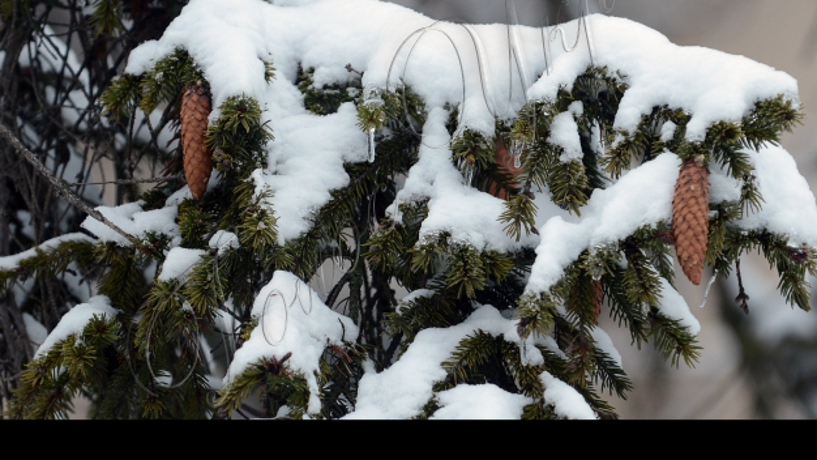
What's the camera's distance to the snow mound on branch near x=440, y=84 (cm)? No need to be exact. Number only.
117

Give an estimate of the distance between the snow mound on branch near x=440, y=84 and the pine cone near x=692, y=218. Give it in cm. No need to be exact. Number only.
31

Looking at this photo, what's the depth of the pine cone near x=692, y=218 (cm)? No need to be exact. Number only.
100

